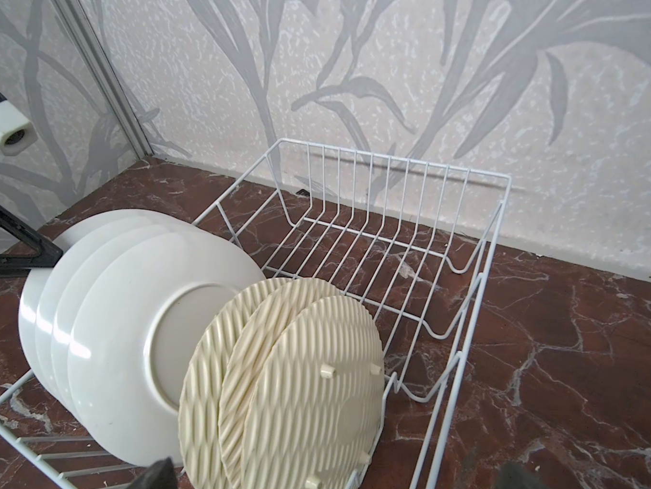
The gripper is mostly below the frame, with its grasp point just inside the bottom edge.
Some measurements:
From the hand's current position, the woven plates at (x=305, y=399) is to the left.
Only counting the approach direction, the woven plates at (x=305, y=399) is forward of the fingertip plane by 9.5 centimeters.
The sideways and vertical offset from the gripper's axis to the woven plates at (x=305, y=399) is 1.9 centimeters to the left and 6.5 centimeters down.
